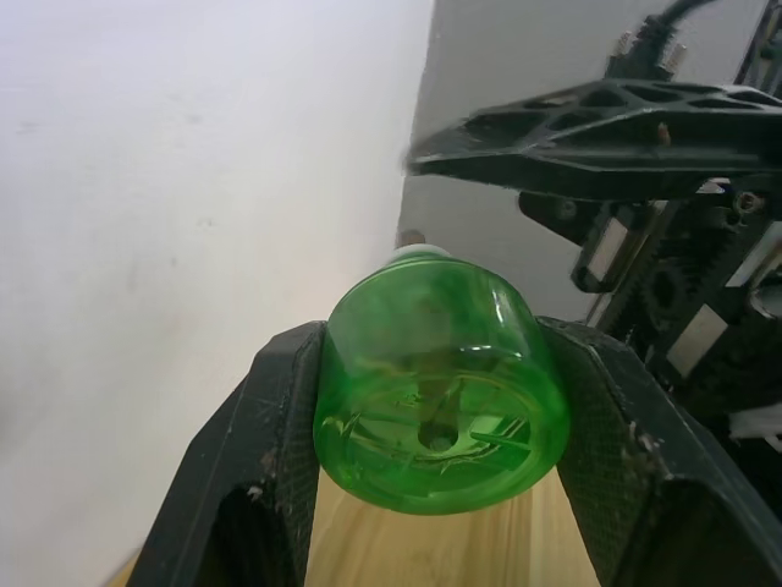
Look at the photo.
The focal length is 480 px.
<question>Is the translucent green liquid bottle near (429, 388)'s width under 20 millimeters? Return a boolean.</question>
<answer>False</answer>
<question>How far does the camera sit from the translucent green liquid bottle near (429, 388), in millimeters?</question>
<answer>77 millimeters</answer>
